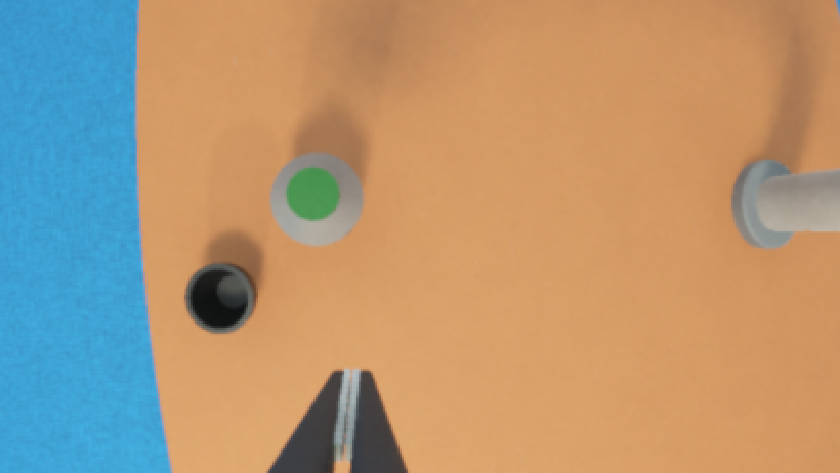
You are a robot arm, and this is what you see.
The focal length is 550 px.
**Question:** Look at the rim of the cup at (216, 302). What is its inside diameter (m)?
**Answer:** 0.044

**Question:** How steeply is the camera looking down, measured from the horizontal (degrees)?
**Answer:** 82

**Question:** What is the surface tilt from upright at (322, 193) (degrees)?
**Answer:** 90

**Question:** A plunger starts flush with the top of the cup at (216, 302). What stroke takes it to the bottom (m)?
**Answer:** 0.052

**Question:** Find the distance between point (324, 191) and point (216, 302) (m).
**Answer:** 0.180

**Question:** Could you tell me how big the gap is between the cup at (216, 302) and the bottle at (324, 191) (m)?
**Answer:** 0.046

